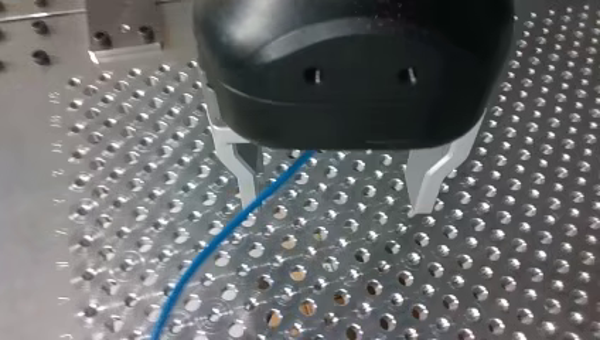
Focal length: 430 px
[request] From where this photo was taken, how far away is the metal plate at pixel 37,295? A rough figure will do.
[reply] The depth is 227 millimeters.
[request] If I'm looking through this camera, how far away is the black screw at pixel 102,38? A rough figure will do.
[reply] 305 millimeters.
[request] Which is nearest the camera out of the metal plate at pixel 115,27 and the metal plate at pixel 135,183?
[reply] The metal plate at pixel 135,183 is nearer.
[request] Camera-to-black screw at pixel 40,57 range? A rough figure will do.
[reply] Somewhere near 296 millimeters.
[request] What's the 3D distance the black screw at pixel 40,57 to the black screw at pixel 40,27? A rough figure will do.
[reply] Around 32 millimeters.
